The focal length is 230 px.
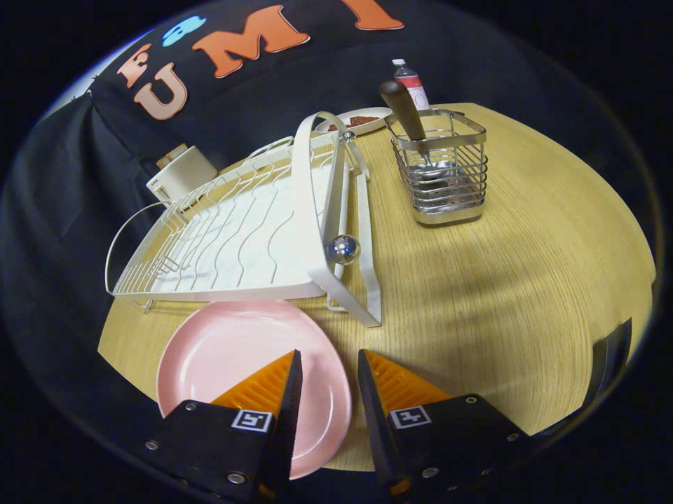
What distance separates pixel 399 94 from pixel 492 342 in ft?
0.589

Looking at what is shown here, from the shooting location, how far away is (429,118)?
0.406 meters

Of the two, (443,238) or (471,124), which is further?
(443,238)

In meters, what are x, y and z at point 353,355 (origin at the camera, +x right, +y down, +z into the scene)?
(0.014, 0.089, 0.155)

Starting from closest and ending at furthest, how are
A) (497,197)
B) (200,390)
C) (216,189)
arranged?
(200,390)
(497,197)
(216,189)

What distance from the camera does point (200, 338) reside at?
20.5 cm

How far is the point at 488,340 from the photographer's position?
12.4 cm

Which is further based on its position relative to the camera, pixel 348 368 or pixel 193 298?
pixel 193 298

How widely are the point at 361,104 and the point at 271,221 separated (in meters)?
0.563

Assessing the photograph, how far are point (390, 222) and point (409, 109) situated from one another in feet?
0.475

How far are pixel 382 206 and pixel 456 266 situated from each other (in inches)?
4.44

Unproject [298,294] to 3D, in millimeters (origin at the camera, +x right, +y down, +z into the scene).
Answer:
(-23, 30, 137)

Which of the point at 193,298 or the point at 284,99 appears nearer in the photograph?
the point at 193,298

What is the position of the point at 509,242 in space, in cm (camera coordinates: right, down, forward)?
(15.5, -1.2, 16.3)

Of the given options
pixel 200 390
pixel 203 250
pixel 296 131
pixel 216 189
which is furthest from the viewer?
pixel 296 131

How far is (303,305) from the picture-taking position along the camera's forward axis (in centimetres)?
20.2

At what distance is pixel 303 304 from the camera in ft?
0.668

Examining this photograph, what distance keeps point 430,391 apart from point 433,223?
160 mm

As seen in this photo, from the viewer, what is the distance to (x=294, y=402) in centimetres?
8.7

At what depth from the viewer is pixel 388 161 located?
308 mm

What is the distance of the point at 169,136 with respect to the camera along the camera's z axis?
2.123 ft

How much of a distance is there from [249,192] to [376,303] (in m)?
0.333

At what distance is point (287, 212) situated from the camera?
0.301m
